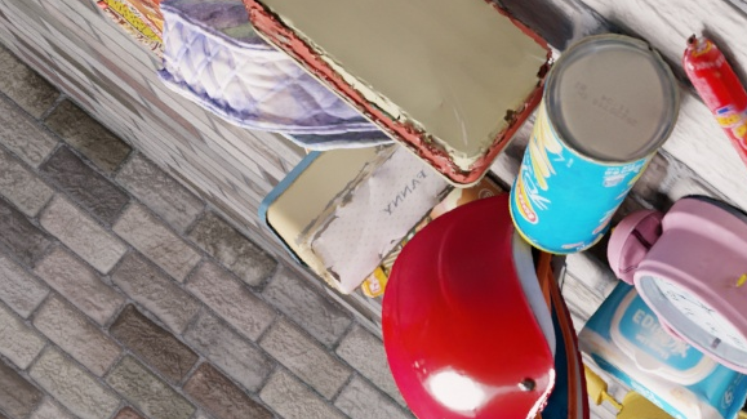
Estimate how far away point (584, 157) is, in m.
0.659
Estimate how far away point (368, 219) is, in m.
1.060
